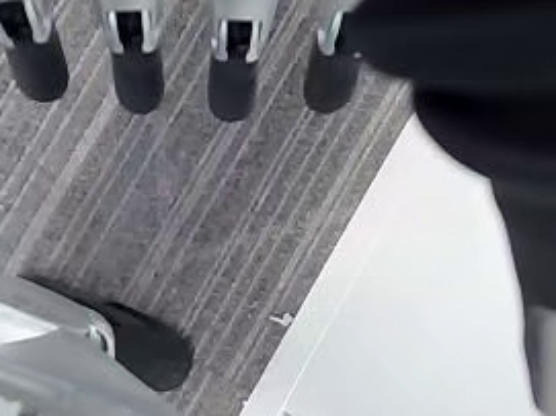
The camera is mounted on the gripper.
> Depth of the surface at 378,142 from the viewer?
a. 40.6 cm
b. 65.6 cm
c. 171.3 cm
d. 106.0 cm
b.
> How long would a straight line from the surface at 382,37 to the surface at 156,230 be?
a. 87.2 cm
b. 54.6 cm
b.
> distance camera the surface at 403,380
a. 24.5 cm
b. 43.2 cm
b.
> Does the surface at 382,37 appear closer to the camera than the surface at 48,183 in this picture?
a. No
b. Yes
b.
> Tell me the distance from the viewpoint to the surface at 115,412.
a. 15.1 cm
b. 8.8 cm
c. 25.9 cm
a.
> Estimate the real-world distance between the surface at 378,142 and the surface at 115,412.
a. 78.1 cm
b. 37.1 cm
c. 53.8 cm
c.
